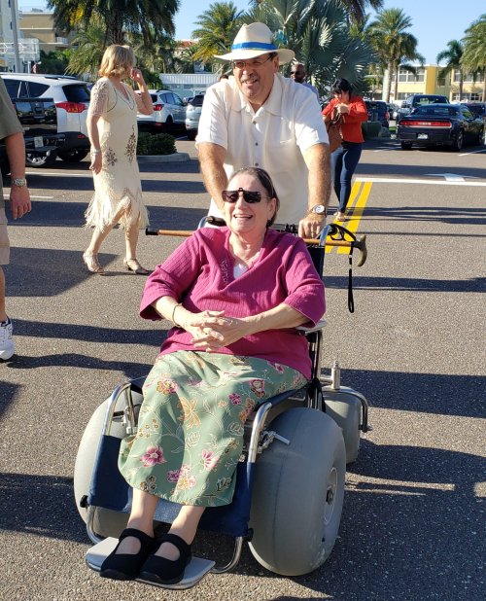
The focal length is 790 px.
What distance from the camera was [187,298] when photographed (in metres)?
3.57

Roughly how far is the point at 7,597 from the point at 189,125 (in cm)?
2564

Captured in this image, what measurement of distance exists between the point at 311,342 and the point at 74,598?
1.54 m

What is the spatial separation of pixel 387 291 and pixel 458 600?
475cm

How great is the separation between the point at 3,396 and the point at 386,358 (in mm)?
2601

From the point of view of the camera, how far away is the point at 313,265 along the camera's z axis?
11.7 feet

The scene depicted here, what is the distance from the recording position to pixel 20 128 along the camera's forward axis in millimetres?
4906

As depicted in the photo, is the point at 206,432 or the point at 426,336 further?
the point at 426,336

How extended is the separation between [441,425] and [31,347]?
294cm

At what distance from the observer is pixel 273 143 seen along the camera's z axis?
13.9 feet

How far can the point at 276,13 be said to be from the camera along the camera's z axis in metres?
21.9

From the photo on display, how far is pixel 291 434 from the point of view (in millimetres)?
3031

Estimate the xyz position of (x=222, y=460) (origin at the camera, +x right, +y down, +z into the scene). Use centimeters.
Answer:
(-7, 57, 284)

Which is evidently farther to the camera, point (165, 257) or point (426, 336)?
point (165, 257)

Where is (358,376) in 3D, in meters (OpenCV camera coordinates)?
(0.76, 0.50, 5.24)

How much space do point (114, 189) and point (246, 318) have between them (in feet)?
14.8

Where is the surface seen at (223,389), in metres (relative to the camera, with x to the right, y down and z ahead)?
(-0.08, 0.34, 3.03)

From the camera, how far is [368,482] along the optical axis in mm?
3818

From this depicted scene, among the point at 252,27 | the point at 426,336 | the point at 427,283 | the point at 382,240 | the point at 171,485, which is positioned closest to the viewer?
the point at 171,485

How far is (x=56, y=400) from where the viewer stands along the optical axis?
15.6ft

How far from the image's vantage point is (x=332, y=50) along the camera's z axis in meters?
21.5

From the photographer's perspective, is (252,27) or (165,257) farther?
(165,257)

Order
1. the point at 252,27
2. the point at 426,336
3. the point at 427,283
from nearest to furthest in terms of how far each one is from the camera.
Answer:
the point at 252,27, the point at 426,336, the point at 427,283
